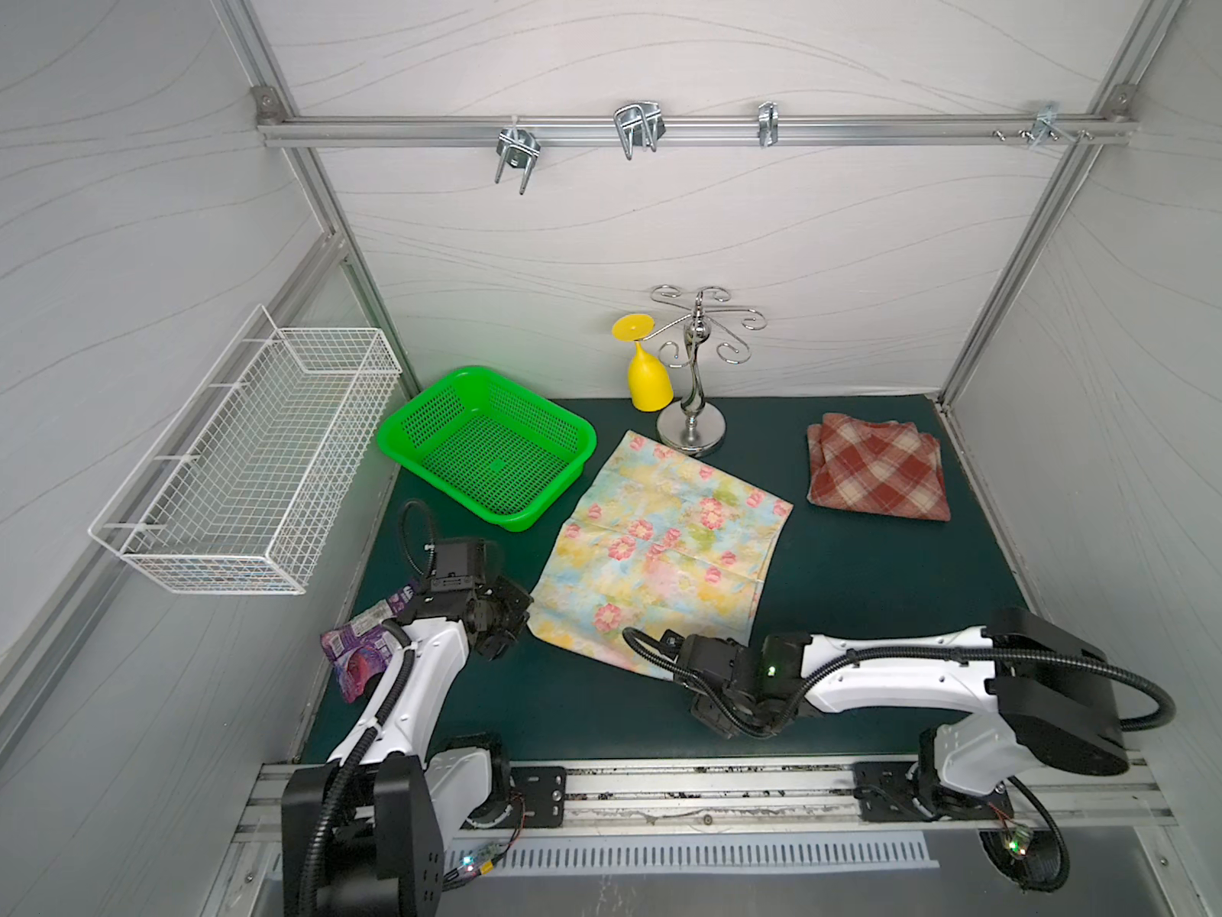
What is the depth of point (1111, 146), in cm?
82.9
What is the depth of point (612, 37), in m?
0.760
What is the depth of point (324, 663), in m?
0.855
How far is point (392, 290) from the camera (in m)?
1.050
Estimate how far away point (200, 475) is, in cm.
64.1
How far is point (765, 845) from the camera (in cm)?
72.1
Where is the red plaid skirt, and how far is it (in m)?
(879, 466), 1.096 m
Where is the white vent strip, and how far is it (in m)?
(519, 853), 0.713 m
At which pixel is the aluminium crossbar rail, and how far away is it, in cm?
(276, 129), 78.4 cm
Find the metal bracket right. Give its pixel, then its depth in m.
(1045, 124), 0.786 m
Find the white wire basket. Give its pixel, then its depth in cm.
(237, 490), 69.2 cm
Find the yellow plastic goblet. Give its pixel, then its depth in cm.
(650, 383), 104.1 cm
